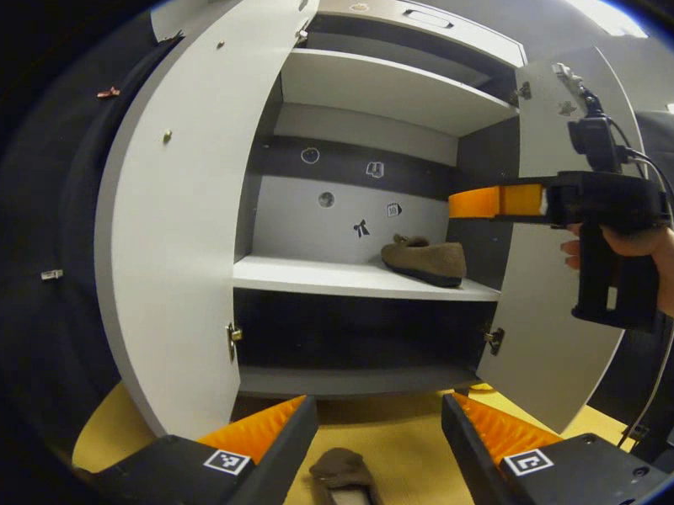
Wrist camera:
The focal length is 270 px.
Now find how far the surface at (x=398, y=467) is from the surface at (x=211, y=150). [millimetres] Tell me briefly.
Looks like 576 millimetres.

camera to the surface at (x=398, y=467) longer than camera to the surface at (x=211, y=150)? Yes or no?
yes

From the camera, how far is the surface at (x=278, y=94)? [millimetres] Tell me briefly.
The surface at (x=278, y=94) sits about 502 millimetres away.

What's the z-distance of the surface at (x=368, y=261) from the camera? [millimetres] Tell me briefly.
Its depth is about 679 millimetres.

